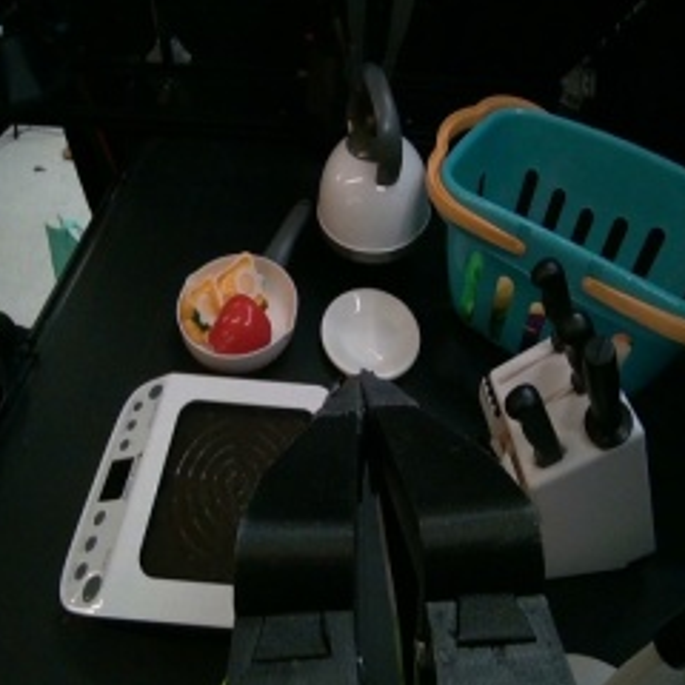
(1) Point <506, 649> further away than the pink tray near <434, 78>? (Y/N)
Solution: I can't find the pink tray in this picture.
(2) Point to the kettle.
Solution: <372, 189>
